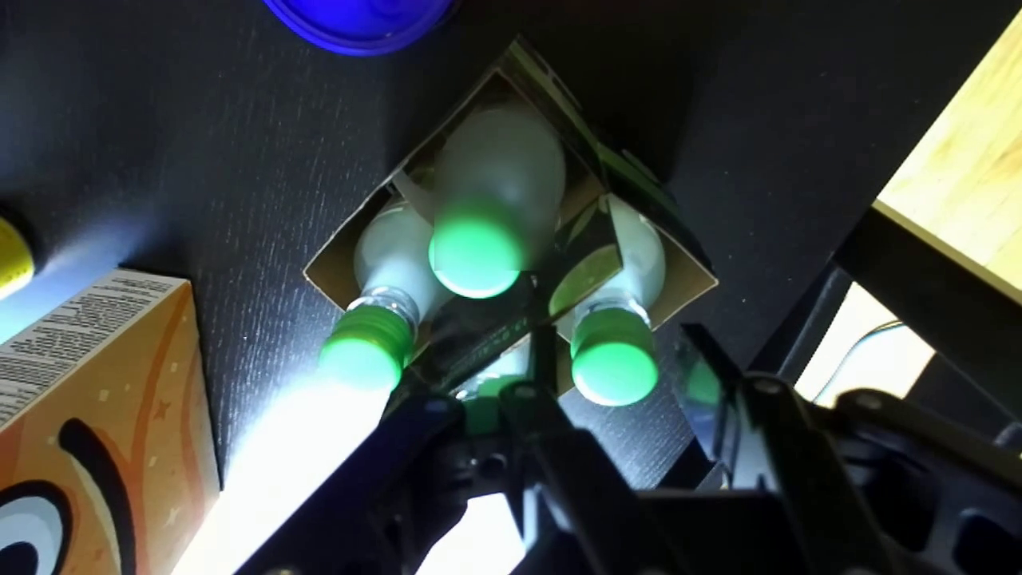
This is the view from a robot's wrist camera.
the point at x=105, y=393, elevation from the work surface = 87 mm
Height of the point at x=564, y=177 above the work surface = 101 mm
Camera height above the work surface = 302 mm
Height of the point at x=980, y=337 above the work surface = 73 mm
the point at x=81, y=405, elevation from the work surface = 102 mm
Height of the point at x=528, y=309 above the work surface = 155 mm
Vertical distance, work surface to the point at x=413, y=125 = 0 mm
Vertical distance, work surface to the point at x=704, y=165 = 0 mm
